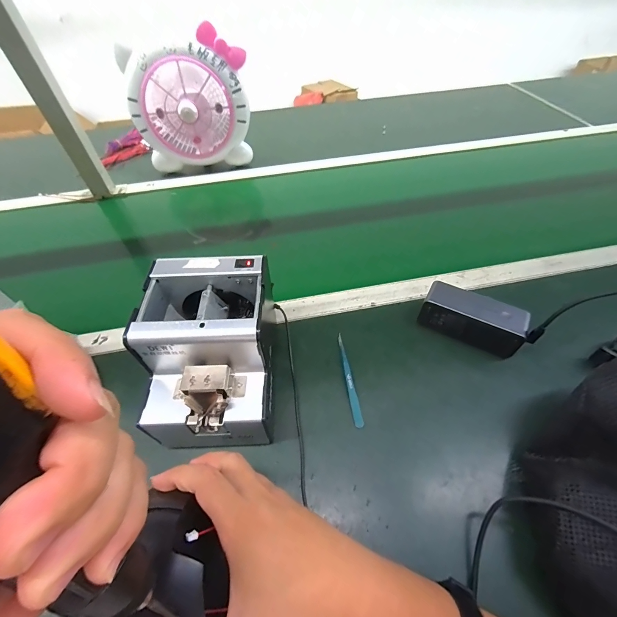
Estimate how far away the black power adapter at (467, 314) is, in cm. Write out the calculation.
Edges: (424, 299), (526, 339)
True size parallel to the image plane ≈ 15.2 cm
Size in the image = √((526 - 424)² + (339 - 299)²) = 110 px
Focal length ≈ 310 px
Distance = focal length × true size / size in the image = 310 × 15.2 / 110 = 42.8 cm
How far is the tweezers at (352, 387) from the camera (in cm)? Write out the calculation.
Edges: (338, 334), (360, 428)
True size parallel to the image plane ≈ 12.8 cm
Size in the image = √((360 - 338)² + (428 - 334)²) = 97 px
Distance = focal length × true size / size in the image = 310 × 12.8 / 97 = 40.9 cm
